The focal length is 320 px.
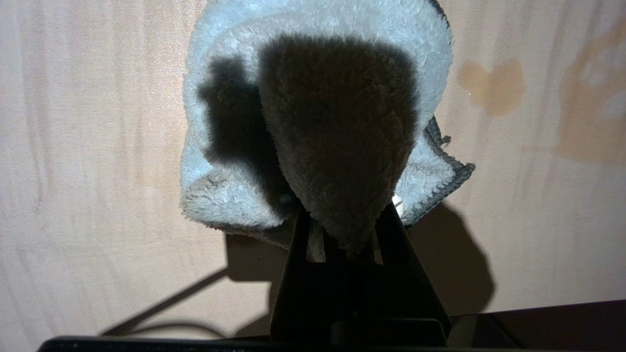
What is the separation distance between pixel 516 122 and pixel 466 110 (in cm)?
3.5

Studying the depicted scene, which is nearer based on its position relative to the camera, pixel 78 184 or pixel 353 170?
pixel 353 170

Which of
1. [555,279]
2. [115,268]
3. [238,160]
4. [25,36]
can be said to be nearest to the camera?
[238,160]

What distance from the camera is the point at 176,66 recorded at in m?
0.158

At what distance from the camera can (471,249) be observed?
8.21 inches

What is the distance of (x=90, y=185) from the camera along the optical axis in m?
0.167

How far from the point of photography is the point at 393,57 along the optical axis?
0.101m

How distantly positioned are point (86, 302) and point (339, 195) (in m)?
0.178

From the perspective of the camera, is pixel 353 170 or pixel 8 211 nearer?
pixel 353 170

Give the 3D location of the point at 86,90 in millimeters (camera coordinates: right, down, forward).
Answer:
(-112, -45, 155)

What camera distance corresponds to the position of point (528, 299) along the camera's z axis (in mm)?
226

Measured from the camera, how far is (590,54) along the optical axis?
18.6cm

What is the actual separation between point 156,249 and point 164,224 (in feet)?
0.053

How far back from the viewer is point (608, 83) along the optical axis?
0.192 metres

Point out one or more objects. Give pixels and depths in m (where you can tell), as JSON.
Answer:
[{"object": "tabletop", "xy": [98, 146], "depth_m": 0.163}, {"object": "cloth", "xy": [318, 58]}]

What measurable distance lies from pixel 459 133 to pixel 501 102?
0.030 meters

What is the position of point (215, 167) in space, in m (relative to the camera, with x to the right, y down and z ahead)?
(-0.035, -0.004, 0.114)

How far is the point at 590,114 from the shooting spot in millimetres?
196
